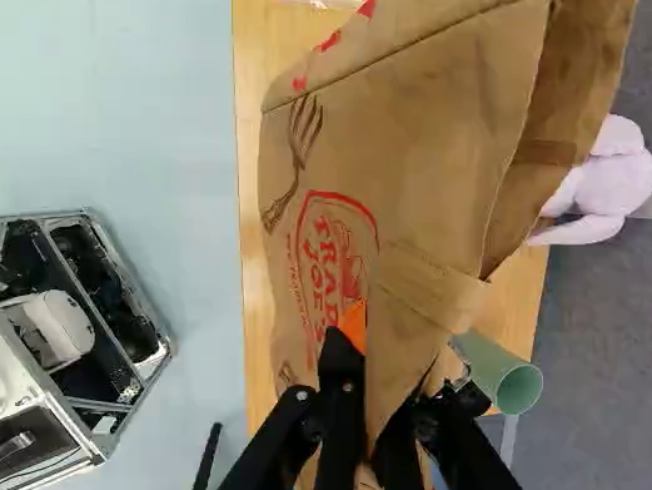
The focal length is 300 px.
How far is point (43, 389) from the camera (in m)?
0.552
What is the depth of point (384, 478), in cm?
9.5
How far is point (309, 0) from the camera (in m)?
0.415
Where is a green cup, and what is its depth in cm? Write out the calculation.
Position in the image: (526, 380)
Endpoints: (482, 390), (505, 350)
Size in the image = √((505 − 482)² + (390 − 350)²) = 46 px
Real size ≈ 7.4 cm
Depth = focal length × real size / size in the image = 300 × 7.4 / 46 = 48.3 cm
